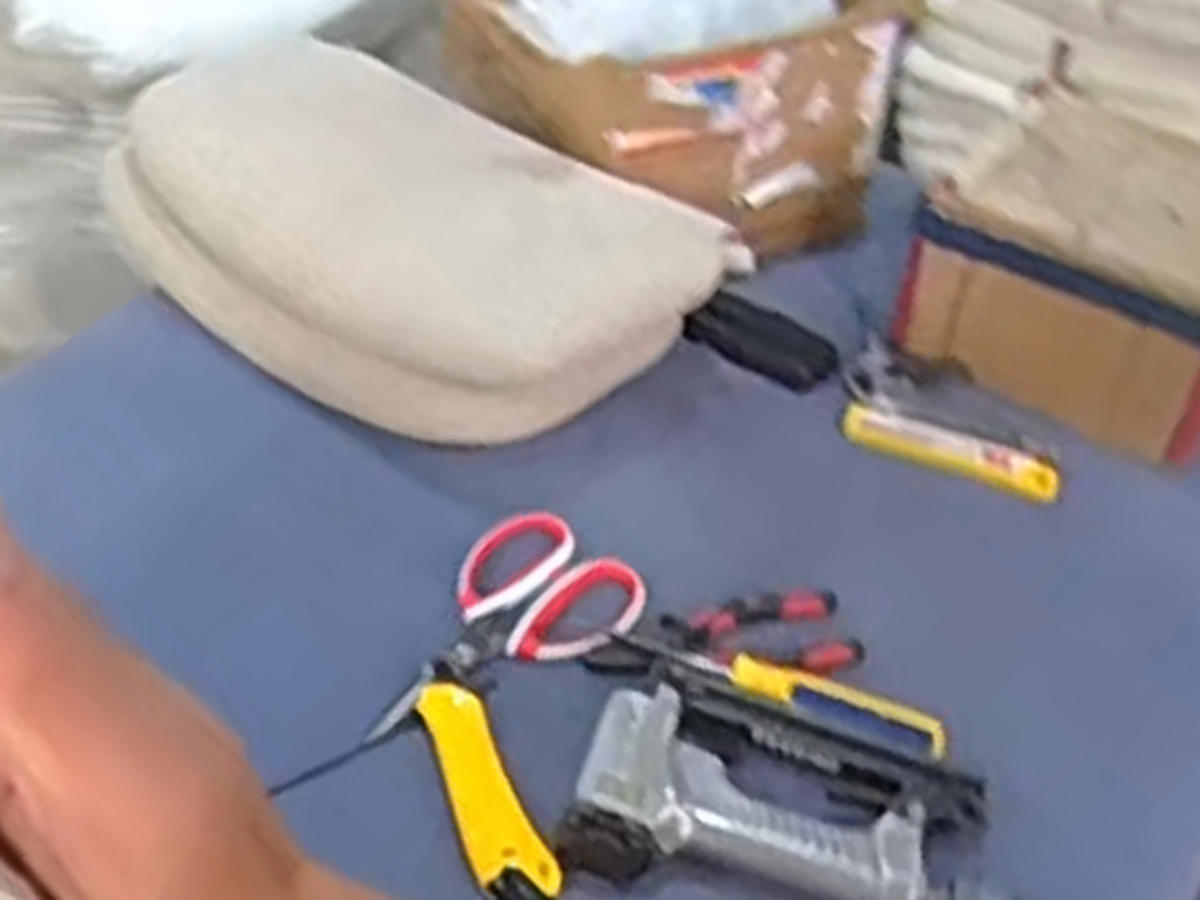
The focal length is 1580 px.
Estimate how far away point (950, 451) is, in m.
1.037
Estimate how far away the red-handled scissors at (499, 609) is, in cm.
90.7
